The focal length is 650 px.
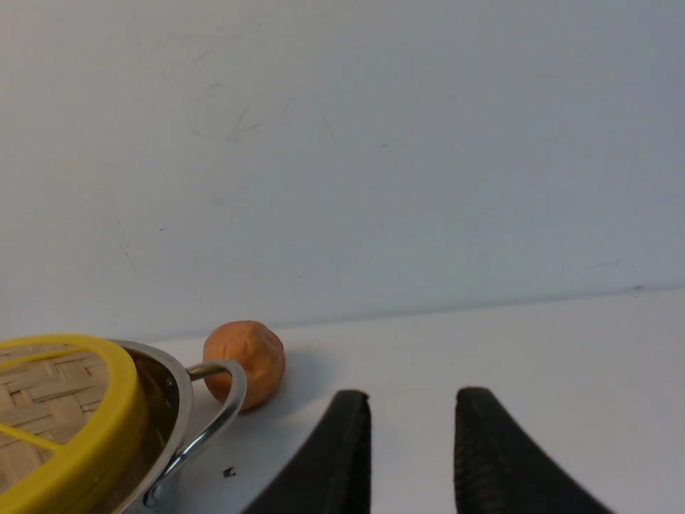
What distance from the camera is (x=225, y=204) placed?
1.935ft

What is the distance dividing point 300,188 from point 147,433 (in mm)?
266

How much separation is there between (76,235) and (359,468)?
1.916ft

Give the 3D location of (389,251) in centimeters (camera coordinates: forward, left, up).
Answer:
(59.2, -4.4, 0.5)

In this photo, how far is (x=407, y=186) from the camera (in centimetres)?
56.5

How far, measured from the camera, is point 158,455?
374mm

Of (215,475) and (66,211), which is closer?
(215,475)

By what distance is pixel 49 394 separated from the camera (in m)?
0.37

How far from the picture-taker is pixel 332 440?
9.5 centimetres

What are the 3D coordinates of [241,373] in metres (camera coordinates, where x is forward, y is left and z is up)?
(0.399, 0.061, -0.071)

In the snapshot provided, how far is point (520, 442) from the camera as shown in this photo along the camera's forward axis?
0.09 meters

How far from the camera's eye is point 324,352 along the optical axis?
56.9 cm

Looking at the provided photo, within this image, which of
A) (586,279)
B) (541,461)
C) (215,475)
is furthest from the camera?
(586,279)

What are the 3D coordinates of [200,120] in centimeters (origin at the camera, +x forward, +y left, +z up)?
(56.1, 11.9, 11.5)

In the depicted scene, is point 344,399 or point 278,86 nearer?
point 344,399

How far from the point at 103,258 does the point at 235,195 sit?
14.7 centimetres

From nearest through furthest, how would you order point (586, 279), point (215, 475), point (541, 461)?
point (541, 461)
point (215, 475)
point (586, 279)

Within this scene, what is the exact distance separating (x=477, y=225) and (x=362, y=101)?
14.8 centimetres

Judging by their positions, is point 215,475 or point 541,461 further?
point 215,475

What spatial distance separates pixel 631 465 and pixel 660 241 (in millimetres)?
251

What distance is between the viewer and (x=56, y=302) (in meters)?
0.66

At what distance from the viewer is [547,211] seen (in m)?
0.56

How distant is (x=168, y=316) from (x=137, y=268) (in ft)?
0.18
